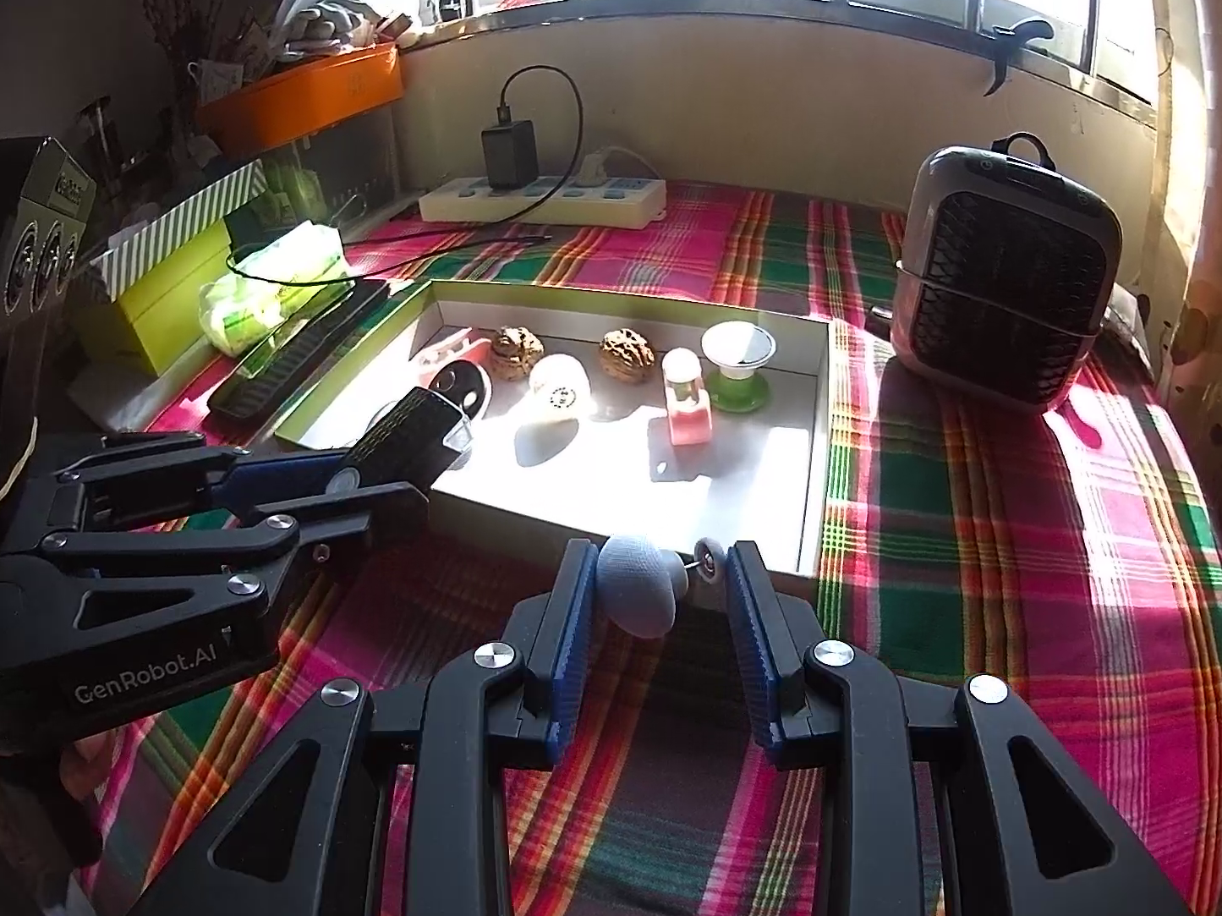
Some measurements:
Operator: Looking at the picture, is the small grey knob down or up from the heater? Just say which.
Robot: down
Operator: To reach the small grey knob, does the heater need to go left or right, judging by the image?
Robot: left
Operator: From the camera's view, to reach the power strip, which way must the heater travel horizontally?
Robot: left
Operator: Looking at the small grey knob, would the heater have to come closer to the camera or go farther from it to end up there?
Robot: closer
